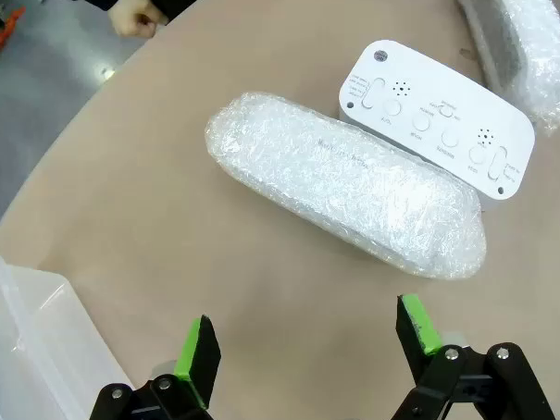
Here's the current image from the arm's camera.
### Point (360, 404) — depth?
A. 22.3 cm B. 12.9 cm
A

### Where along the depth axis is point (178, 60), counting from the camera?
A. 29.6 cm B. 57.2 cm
A

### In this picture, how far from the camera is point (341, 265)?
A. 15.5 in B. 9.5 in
B

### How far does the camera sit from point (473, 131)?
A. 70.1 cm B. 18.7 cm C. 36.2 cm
B

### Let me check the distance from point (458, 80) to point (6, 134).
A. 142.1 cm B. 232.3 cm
B

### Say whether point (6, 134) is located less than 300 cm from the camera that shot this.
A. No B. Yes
B

